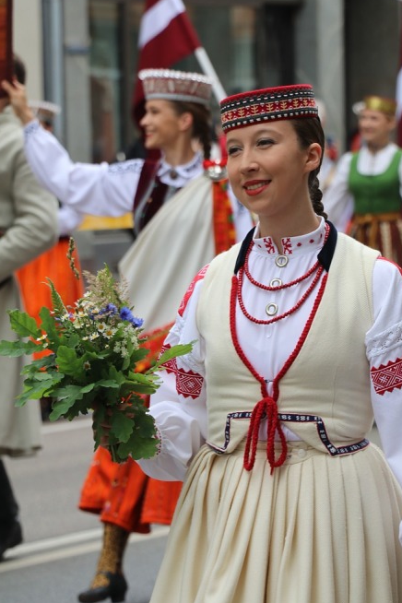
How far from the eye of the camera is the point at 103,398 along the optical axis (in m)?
3.78

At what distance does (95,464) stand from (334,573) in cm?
336

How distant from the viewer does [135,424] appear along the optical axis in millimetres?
3822

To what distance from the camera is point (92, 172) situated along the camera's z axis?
7.36 metres

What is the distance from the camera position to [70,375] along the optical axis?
3.72m

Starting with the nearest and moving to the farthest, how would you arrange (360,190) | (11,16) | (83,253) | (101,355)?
(101,355)
(11,16)
(360,190)
(83,253)

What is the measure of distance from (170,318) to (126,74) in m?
15.7

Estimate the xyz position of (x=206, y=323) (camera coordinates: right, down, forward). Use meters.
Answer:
(0.01, 0.05, 4.04)

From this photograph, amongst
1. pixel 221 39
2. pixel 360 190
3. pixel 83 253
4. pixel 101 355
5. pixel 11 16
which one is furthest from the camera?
pixel 221 39

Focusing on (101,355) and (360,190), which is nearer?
(101,355)

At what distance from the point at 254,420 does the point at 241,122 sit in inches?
25.0

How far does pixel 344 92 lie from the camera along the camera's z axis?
87.3 ft

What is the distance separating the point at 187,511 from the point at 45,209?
12.6 feet

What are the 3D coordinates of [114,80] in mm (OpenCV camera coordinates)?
(-1052, -2696, 22263)

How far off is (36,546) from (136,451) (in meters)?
4.44

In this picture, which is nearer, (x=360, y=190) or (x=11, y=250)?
(x=11, y=250)

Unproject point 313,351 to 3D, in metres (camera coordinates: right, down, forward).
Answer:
(0.24, 0.11, 3.82)

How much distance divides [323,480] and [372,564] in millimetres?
199

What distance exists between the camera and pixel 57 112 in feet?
54.2

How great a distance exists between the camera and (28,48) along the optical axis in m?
19.1

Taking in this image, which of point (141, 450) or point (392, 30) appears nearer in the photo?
point (141, 450)

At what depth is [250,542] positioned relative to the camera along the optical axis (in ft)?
12.4

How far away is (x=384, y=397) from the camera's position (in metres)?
3.76
